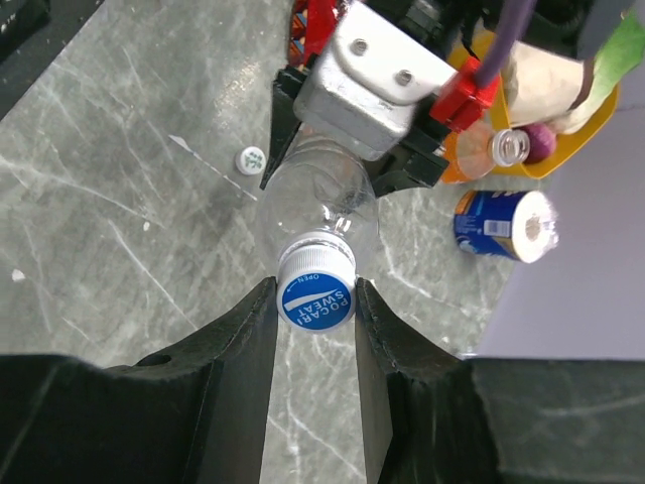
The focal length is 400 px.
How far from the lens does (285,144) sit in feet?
0.82

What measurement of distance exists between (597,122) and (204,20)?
0.60 m

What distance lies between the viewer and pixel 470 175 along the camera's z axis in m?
0.36

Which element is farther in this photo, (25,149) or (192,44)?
(192,44)

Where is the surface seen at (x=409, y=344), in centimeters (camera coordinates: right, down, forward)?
(1.7, 2.3, 8.5)

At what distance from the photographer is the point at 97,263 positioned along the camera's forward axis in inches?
14.05

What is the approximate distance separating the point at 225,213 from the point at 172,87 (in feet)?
0.43

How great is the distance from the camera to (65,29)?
0.33 m

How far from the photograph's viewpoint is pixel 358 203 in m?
0.18

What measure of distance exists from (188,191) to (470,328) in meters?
0.52

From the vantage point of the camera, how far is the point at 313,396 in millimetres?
510

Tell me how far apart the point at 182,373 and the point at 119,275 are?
1.157 feet

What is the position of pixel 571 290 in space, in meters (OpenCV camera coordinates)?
(0.402, 0.085, 0.653)

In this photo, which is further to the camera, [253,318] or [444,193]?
[444,193]

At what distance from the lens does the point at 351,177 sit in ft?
0.60

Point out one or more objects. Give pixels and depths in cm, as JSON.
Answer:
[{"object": "loose white cap", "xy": [249, 159], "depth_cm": 41.8}, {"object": "orange drink bottle", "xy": [473, 153], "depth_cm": 34.2}, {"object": "blue cap", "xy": [315, 292], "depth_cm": 13.3}]

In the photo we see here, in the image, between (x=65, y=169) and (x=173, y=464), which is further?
(x=65, y=169)

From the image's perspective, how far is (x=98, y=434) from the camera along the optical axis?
37mm
